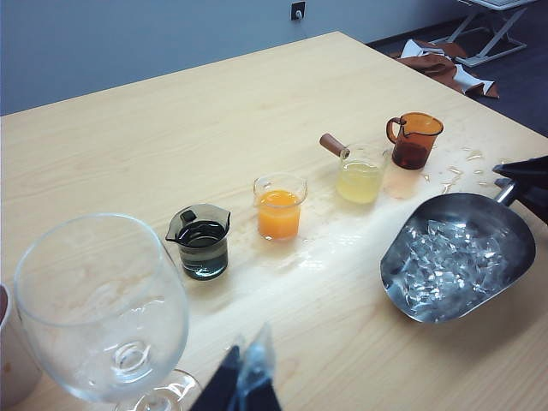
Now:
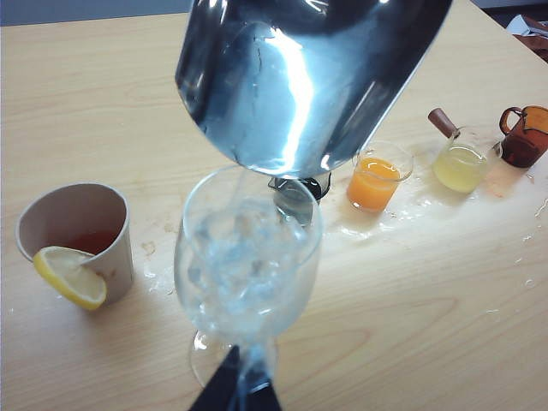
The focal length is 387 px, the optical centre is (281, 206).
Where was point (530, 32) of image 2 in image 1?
[424, 52]
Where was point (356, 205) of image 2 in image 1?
[268, 238]
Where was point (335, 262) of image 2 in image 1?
[255, 298]
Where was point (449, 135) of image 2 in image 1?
[339, 155]
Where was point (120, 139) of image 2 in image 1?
[18, 230]
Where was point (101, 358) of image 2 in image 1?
out of view
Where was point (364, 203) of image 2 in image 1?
[275, 234]
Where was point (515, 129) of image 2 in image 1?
[399, 137]
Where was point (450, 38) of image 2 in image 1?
[333, 71]
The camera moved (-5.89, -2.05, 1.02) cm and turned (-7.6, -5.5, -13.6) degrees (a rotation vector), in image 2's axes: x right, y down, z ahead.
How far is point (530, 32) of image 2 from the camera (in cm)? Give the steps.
Match in image 1: (424, 52)
Lens distortion: small
Corrected for the turn = (424, 52) rotated by (7.6, 5.5, 13.6) degrees = (521, 28)
Shift in x = 521 − 530 = -9 px, too small to triangulate
Estimated depth ≈ 224.4 cm
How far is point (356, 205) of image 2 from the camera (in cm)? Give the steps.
Match in image 1: (268, 238)
Lens distortion: small
Corrected for the turn = (268, 238) rotated by (7.6, 5.5, 13.6) degrees = (304, 187)
Shift in x = 304 − 356 = -52 px
Pixels from centre = 304 − 281 = 23 px
Depth = (focal length × move right − pixels from centre × move ahead) / shift = (387 × (-5.89) − 23 × 1.02) / (-52) = (-2279.43 − 23.46) / (-52) = -2302.89 / (-52) = 44.3 cm
